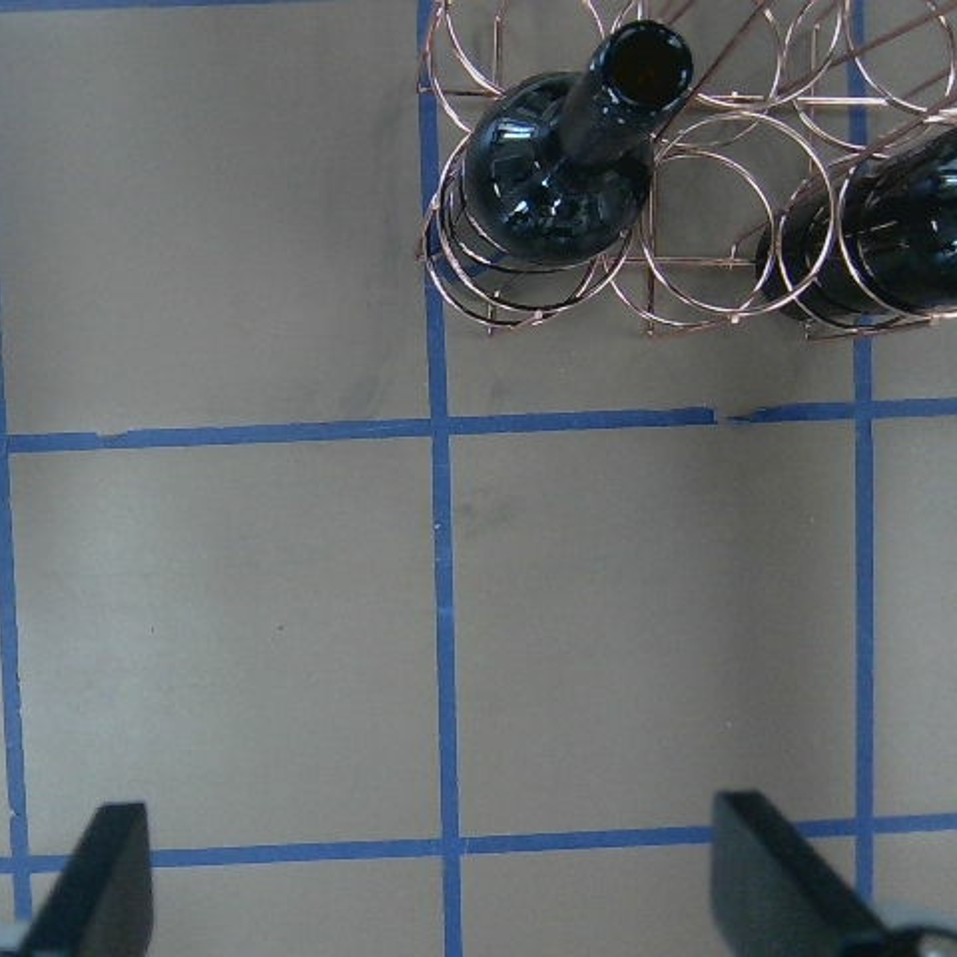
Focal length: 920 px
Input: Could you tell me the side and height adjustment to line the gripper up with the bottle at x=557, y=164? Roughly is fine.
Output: 6cm to the right / 15cm up
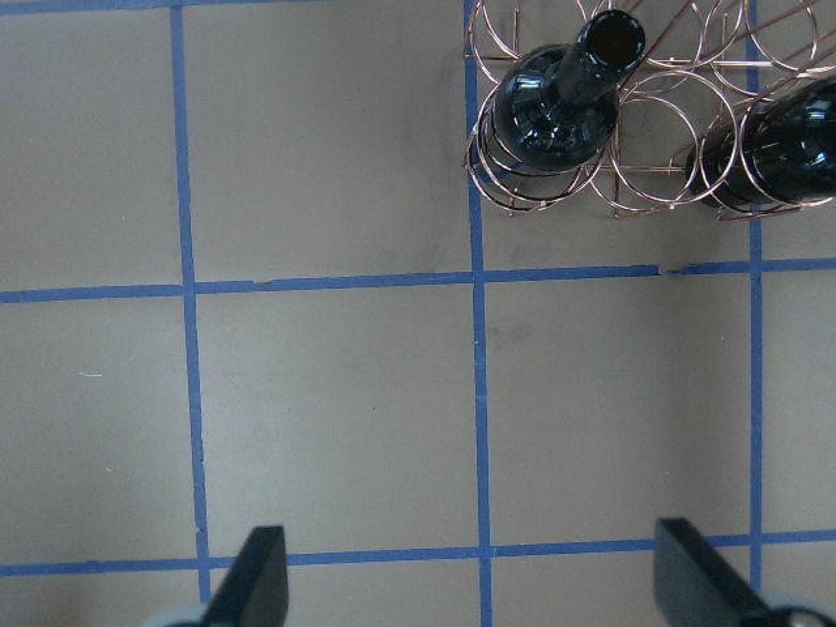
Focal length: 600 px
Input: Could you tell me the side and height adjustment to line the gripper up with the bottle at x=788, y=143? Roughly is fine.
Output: 21cm to the right / 14cm up
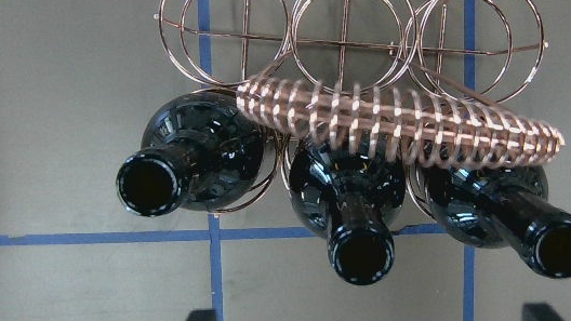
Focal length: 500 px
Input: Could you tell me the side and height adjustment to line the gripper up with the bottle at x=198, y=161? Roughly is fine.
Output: 7cm to the left / 4cm up
